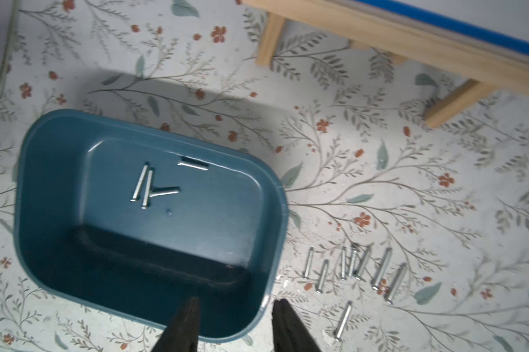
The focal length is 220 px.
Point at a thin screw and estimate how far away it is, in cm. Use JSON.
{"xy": [350, 303], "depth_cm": 25.1}
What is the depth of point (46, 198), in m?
0.218
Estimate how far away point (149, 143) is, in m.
0.244
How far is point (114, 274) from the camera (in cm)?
24.4
